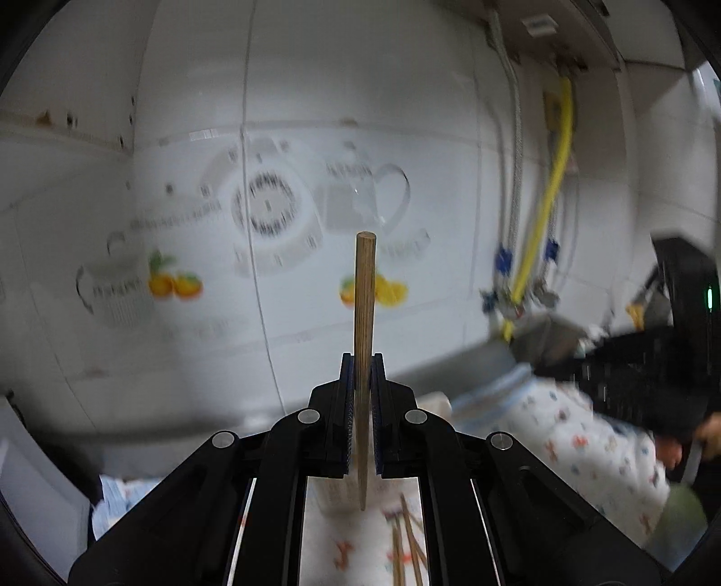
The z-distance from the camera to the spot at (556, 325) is 567 mm.
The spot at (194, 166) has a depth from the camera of 221 mm.
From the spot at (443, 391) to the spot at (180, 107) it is 572 mm.
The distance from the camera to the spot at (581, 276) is 506 mm.
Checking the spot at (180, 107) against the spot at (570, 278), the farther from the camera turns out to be the spot at (570, 278).
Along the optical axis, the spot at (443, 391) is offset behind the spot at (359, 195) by 160 mm.
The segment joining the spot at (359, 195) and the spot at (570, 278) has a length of 560 mm.
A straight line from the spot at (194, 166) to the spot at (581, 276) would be 745 mm long.
